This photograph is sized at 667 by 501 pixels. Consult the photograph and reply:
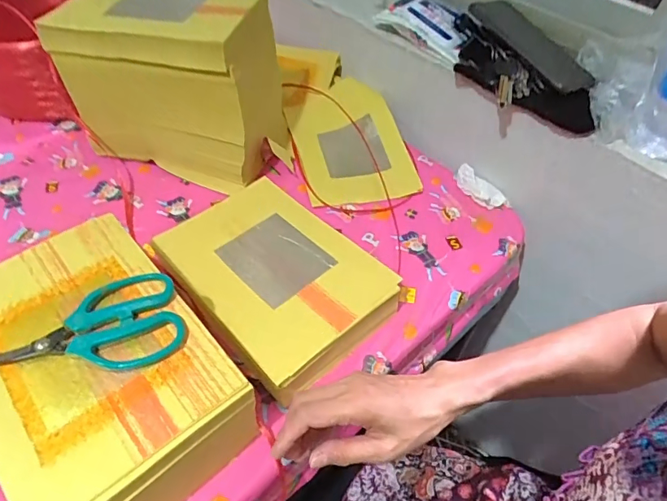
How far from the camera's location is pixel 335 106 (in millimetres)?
778

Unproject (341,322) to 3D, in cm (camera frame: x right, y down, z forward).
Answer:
(0.8, 7.1, 46.5)

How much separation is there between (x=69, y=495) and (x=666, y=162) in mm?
614

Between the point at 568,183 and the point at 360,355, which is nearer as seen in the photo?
the point at 360,355

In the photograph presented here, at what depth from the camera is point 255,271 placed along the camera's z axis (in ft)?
1.750

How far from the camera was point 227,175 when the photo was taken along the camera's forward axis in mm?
640

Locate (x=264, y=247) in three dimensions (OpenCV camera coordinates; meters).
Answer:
(-0.078, -0.003, 0.536)

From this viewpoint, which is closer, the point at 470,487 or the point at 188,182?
the point at 470,487

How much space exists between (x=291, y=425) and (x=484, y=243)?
35.8 centimetres

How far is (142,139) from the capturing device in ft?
2.067

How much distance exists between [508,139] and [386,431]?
0.405 meters

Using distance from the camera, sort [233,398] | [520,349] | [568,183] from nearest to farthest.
[233,398] < [520,349] < [568,183]

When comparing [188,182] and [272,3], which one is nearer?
[188,182]

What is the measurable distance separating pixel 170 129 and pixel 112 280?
0.867 feet

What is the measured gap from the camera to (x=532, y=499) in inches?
16.65

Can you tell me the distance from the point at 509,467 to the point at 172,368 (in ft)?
1.118

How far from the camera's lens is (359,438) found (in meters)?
0.371

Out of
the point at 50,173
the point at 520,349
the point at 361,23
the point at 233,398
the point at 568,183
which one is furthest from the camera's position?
the point at 361,23

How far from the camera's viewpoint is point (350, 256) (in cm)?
52.0

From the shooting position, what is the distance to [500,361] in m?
0.408

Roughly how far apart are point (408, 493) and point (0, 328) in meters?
0.418

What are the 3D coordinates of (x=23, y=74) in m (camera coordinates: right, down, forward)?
(-0.461, -0.262, 0.698)

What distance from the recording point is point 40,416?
0.335 m
